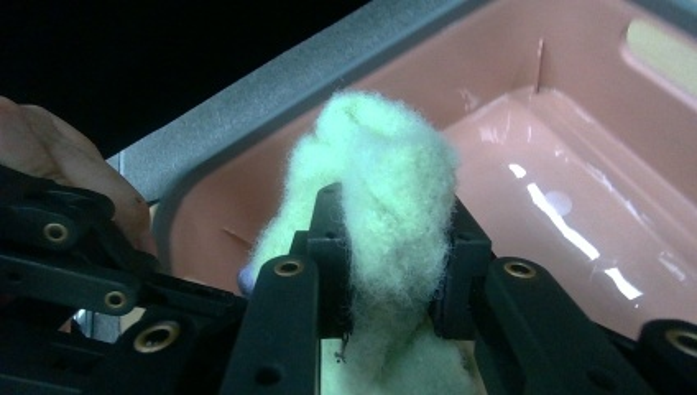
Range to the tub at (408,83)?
about 21.2 cm

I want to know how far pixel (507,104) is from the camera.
about 24.5 cm

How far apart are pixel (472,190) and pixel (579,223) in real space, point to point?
about 6.1 cm

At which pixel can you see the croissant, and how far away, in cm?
I don't see a croissant.

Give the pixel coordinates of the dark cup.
I can't tell, because I don't see any dark cup.

